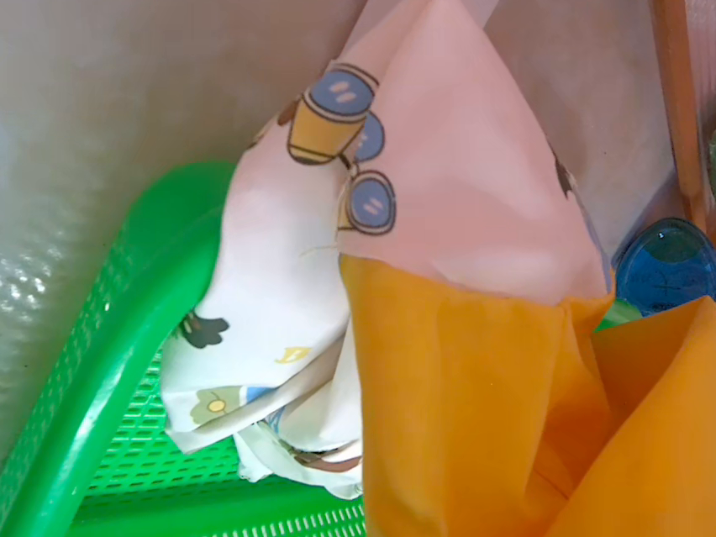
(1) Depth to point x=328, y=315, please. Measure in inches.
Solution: 6.7
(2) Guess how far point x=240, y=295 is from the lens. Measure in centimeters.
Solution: 15.5
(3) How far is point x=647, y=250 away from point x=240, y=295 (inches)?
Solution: 18.8
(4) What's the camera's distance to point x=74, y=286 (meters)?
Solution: 0.234
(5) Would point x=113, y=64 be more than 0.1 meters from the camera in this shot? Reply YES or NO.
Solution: YES.
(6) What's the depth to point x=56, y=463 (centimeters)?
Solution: 15.0
